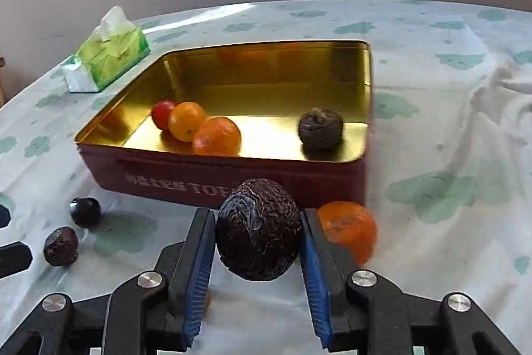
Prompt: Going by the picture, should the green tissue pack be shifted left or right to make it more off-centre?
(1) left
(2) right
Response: 1

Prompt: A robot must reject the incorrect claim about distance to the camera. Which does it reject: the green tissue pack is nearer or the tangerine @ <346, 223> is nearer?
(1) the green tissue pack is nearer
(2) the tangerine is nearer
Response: 1

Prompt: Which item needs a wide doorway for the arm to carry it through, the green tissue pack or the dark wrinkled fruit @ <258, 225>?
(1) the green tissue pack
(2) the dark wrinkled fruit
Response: 1

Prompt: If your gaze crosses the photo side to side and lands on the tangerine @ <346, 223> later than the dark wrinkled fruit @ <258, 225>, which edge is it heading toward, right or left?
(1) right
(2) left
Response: 1

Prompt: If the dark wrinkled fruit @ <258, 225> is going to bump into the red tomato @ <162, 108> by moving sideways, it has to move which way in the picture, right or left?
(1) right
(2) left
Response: 2

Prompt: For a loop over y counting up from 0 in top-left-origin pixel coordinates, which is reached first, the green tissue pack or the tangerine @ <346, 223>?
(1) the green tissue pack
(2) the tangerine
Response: 1

